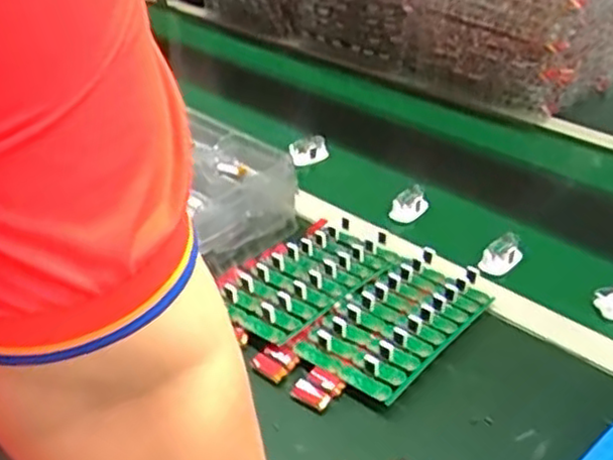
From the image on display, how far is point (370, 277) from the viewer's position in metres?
0.713

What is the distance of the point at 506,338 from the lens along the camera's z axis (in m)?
0.674

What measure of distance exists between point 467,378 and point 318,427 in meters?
0.143

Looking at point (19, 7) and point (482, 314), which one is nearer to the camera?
point (19, 7)

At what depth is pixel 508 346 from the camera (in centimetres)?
66.5

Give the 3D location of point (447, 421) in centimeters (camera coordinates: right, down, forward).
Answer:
(11.3, 15.3, 58.2)

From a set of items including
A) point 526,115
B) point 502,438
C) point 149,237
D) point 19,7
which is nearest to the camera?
point 19,7

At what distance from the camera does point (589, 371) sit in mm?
626

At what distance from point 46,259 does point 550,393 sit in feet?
1.658

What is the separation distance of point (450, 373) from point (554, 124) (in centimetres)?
60.7

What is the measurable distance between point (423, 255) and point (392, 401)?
7.81 inches

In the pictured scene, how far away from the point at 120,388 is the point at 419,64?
105.7 centimetres

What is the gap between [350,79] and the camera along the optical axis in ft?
4.458

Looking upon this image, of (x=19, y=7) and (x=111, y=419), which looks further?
(x=111, y=419)

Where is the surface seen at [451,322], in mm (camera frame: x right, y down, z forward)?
(131, 84, 660)

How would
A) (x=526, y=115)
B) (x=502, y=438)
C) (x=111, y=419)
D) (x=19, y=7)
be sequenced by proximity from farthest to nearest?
(x=526, y=115) > (x=502, y=438) > (x=111, y=419) > (x=19, y=7)

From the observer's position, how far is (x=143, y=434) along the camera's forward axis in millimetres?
276

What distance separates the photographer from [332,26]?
1.336 metres

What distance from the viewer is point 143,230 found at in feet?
0.768

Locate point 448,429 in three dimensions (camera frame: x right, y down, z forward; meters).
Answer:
(0.112, 0.158, 0.575)

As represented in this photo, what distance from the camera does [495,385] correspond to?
624mm

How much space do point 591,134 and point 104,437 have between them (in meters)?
0.986

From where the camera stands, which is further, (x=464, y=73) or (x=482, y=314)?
(x=464, y=73)
